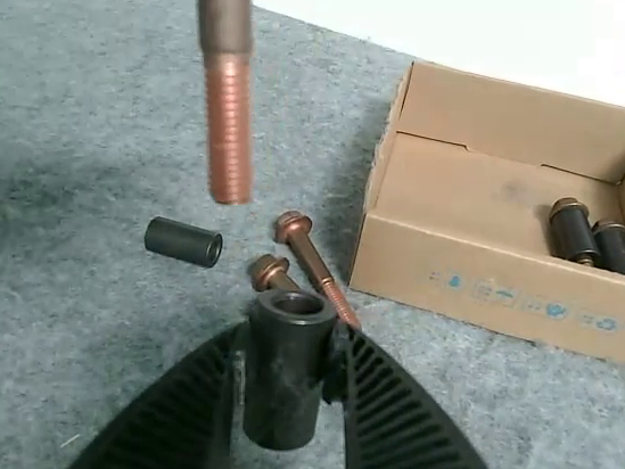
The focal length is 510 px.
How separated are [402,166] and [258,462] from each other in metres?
0.201

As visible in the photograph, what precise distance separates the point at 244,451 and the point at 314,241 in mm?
115

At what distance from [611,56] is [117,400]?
15.71 inches

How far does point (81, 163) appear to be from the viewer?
0.987 ft

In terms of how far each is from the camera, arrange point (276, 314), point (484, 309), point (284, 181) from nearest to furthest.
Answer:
1. point (276, 314)
2. point (484, 309)
3. point (284, 181)

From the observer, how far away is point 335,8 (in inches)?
17.89

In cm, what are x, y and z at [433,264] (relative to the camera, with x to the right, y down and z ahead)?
(5.2, 1.3, 22.2)

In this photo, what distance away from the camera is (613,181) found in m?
0.331

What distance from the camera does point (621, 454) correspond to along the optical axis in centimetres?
20.5

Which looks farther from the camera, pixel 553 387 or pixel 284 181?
pixel 284 181

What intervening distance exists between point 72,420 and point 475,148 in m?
0.280

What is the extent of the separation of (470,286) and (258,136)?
0.177m

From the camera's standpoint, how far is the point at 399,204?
29.8 centimetres

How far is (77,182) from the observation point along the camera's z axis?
0.949ft

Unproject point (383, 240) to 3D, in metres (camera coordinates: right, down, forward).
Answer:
(0.030, 0.003, 0.219)

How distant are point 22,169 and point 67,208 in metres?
0.046

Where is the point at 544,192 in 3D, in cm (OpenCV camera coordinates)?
(14.4, -2.6, 31.9)

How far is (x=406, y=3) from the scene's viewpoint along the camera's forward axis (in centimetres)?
42.6

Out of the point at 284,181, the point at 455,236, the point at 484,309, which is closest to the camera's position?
the point at 455,236

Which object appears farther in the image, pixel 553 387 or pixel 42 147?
pixel 42 147

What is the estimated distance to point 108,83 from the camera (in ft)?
1.198

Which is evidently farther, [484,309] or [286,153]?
[286,153]

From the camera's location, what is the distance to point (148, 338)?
22.3 centimetres
